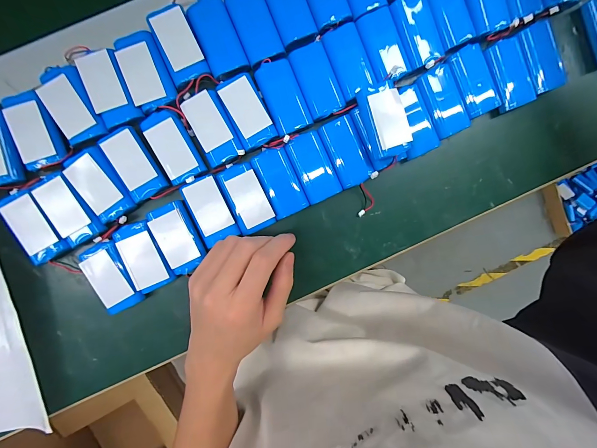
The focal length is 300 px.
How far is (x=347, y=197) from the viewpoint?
1.027 ft

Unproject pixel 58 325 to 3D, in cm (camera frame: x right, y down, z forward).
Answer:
(-24.7, 10.4, 30.7)

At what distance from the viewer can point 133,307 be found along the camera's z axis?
0.295 metres

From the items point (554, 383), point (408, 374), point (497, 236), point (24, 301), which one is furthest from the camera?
point (497, 236)

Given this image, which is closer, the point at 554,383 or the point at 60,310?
the point at 554,383

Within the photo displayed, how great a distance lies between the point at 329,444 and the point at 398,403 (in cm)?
6.4

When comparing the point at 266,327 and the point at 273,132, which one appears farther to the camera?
the point at 273,132

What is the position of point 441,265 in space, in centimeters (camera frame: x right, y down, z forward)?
(51.9, 15.1, 108.3)

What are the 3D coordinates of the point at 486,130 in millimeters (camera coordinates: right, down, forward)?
(201, -99, 317)

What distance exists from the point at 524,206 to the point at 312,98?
110.5 cm

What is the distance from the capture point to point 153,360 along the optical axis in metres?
0.318

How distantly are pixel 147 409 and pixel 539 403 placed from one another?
2.616 feet

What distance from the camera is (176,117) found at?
11.00 inches

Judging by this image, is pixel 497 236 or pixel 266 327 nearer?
pixel 266 327

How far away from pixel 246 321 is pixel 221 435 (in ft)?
0.516

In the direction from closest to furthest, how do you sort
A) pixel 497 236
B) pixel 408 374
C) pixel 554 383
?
pixel 554 383 → pixel 408 374 → pixel 497 236

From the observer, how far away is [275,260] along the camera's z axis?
9.46 inches

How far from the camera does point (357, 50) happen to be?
0.960 feet

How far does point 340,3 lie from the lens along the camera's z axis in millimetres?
286

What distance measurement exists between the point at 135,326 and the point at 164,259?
3.12 inches

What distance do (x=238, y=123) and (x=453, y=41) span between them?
22.8 centimetres

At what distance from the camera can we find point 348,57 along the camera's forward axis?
293 mm

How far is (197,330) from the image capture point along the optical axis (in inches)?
10.82
